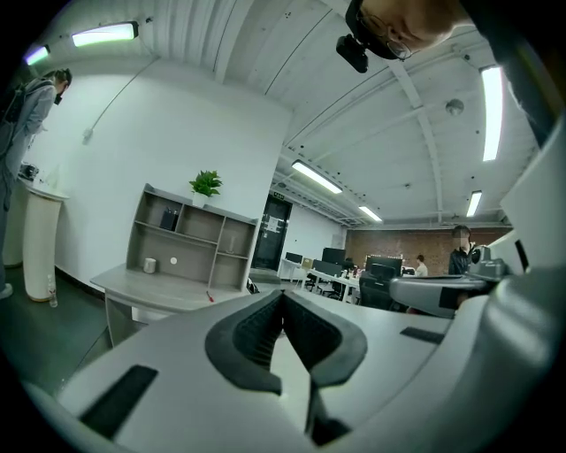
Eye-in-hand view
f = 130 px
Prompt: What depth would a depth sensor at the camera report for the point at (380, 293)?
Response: Around 4.0ft.

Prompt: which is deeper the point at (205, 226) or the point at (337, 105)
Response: The point at (337, 105), it's more distant.

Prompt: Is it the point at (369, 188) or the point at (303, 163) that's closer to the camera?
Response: The point at (303, 163) is closer to the camera.

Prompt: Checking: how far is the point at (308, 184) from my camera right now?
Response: I'd say 10.8ft.

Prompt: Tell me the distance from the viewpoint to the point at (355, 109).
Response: 3.9ft.

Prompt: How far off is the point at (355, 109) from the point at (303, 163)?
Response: Just about 3.4ft.

